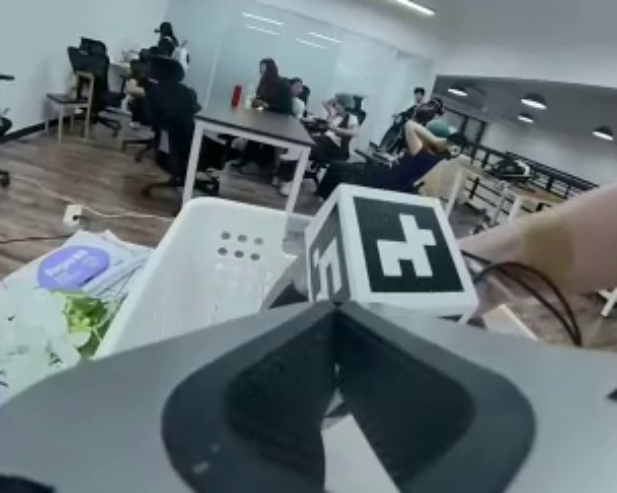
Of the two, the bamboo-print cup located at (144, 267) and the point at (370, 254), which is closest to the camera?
Bamboo-print cup not found
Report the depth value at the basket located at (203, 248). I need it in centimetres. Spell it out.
Twenty-eight centimetres
